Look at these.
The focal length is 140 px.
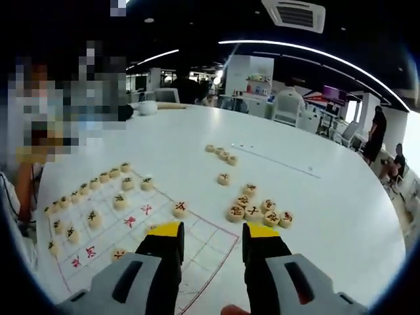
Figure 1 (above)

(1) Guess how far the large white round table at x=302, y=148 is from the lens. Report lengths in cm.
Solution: About 48.0 centimetres.
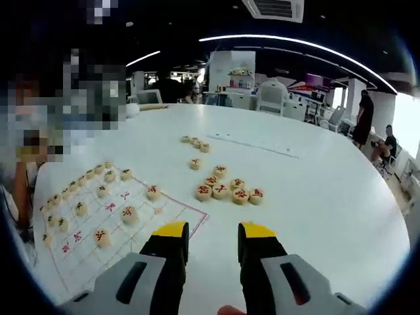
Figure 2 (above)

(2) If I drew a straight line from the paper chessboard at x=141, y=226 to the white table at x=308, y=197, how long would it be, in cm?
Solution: About 28.3 centimetres.
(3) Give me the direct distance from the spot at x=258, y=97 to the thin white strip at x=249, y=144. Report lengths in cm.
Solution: About 227.3 centimetres.
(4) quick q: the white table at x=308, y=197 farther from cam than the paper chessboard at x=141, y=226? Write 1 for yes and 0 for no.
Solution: 1
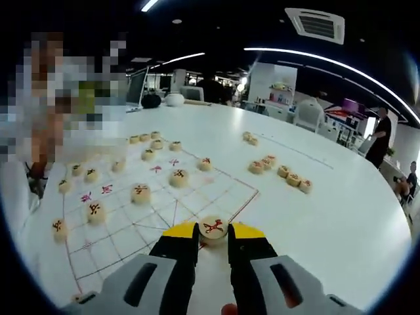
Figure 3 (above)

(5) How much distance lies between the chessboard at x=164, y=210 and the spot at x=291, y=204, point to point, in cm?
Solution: About 16.9 centimetres.
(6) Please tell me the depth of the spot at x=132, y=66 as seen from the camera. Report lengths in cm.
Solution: About 415.4 centimetres.
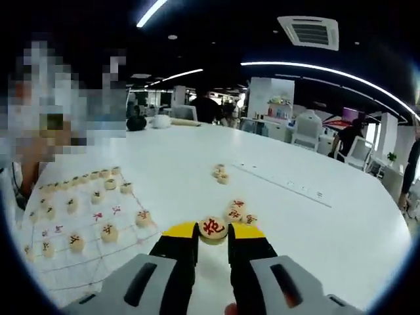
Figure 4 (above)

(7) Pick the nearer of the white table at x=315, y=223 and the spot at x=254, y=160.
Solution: The white table at x=315, y=223.
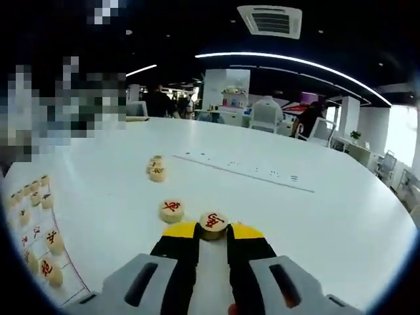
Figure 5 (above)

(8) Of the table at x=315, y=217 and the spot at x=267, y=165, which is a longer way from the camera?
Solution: The spot at x=267, y=165.
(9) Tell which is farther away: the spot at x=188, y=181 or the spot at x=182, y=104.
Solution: The spot at x=182, y=104.
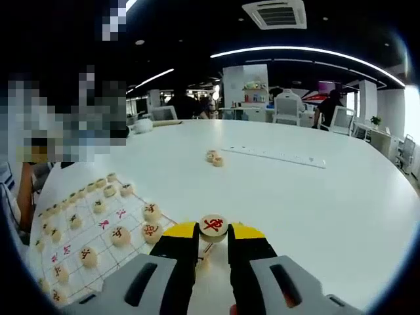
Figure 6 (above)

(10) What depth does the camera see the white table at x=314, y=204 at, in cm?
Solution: About 16.0 centimetres.
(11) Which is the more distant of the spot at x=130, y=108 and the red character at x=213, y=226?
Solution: The spot at x=130, y=108.
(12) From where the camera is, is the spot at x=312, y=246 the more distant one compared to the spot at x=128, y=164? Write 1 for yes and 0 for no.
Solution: 0
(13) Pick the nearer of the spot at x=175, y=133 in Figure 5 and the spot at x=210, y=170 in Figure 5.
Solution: The spot at x=210, y=170 in Figure 5.
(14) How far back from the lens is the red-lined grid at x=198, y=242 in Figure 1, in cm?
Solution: About 15.7 centimetres.
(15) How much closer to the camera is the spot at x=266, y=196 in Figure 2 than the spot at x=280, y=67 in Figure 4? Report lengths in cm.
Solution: 327.3 centimetres.
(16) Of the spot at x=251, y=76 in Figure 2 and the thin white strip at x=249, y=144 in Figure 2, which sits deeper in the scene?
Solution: The spot at x=251, y=76 in Figure 2.
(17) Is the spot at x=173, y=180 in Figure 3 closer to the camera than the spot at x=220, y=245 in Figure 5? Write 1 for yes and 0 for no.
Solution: 0
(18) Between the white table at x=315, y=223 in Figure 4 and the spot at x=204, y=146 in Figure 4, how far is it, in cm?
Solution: About 44.9 centimetres.
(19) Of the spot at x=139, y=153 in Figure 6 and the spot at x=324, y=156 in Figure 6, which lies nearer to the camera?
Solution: The spot at x=324, y=156 in Figure 6.
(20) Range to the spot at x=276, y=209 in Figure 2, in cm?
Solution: About 19.0 centimetres.
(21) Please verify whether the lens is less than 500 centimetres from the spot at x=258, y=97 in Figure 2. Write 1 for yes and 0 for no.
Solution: 1
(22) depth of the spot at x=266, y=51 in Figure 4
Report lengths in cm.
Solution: About 251.2 centimetres.
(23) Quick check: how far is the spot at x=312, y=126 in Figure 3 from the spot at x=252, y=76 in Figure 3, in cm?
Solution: About 331.6 centimetres.
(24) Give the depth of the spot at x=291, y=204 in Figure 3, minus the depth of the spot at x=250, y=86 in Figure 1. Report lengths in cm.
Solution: -326.8 centimetres.
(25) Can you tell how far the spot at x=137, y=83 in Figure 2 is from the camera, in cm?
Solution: About 413.9 centimetres.
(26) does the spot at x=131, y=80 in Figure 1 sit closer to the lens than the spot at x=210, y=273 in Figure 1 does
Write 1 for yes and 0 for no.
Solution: 0
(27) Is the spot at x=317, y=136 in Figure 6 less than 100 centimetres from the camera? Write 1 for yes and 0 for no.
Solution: 1
